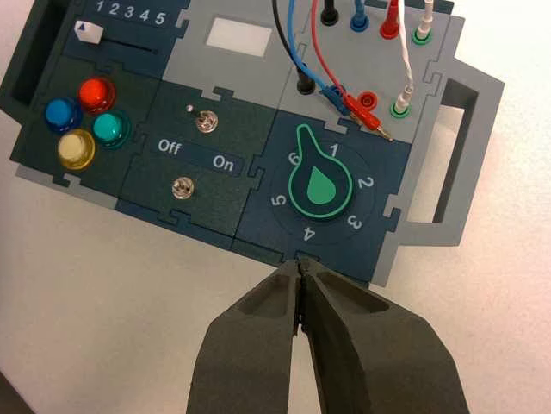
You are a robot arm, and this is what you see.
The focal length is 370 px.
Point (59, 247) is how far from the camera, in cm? The depth is 38.1 centimeters.
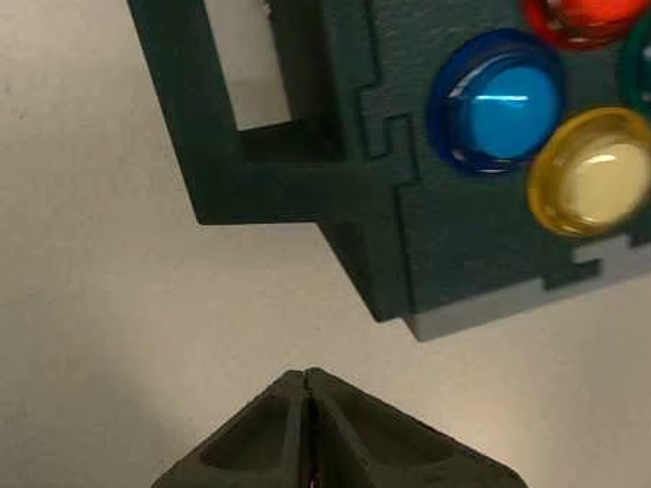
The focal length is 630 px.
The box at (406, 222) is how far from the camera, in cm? The depth is 15.7 centimeters.
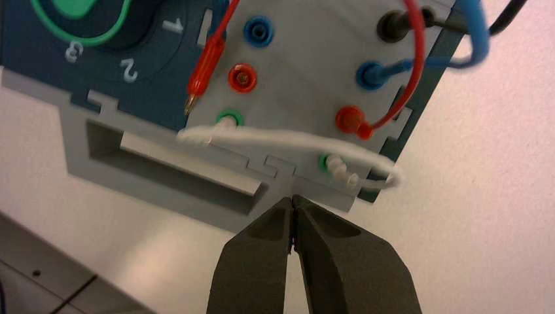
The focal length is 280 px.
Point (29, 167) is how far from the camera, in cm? The depth is 25.5 centimeters.
